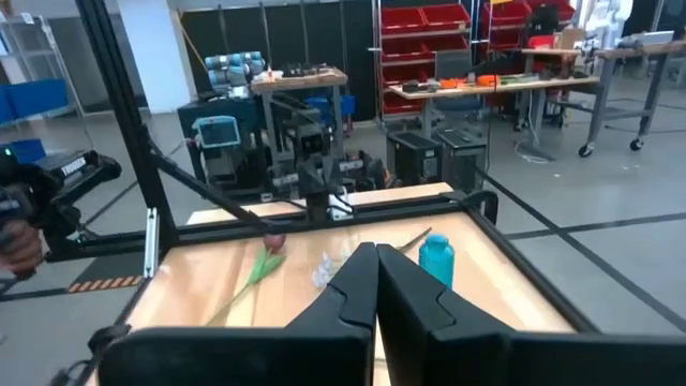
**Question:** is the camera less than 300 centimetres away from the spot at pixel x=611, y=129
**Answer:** nope

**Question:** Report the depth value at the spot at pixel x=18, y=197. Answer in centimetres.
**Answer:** 67.3

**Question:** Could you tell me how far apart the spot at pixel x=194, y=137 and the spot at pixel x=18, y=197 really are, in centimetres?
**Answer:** 216.7

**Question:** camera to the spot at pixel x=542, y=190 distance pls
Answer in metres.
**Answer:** 2.780

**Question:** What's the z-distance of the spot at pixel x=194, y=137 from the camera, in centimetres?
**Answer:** 272.0

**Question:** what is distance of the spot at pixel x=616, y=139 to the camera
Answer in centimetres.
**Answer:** 363.2

